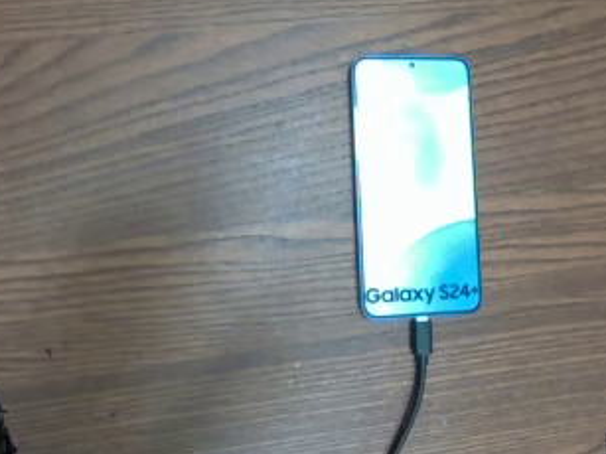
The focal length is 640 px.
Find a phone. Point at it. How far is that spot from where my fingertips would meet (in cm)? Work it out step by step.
Where the fingertips would meet: at (315, 427), depth ≈ 9.5 cm
Phone: at (409, 89), depth ≈ 39.9 cm
Ahead = object depth - fingertip depth = 39.9 - 9.5 = 30.4 cm
Right of the fingertips ≈ 5.5 cm
Down from the fingertips ≈ -10.2 cm
Total distance = √(ahead² + right² + down²) = √(30.4² + 5.5² + (-10.2)²) = 32.5 cm
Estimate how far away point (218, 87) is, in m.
0.387
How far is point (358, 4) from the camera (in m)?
0.405
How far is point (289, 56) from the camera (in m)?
0.396
